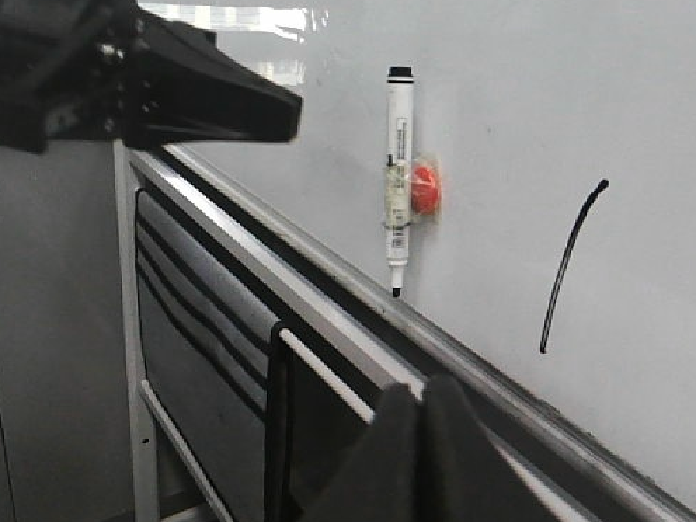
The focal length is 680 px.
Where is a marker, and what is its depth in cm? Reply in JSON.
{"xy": [399, 76], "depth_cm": 39.0}
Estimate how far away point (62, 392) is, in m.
1.079
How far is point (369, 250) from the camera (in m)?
0.482
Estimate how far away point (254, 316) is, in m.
0.662
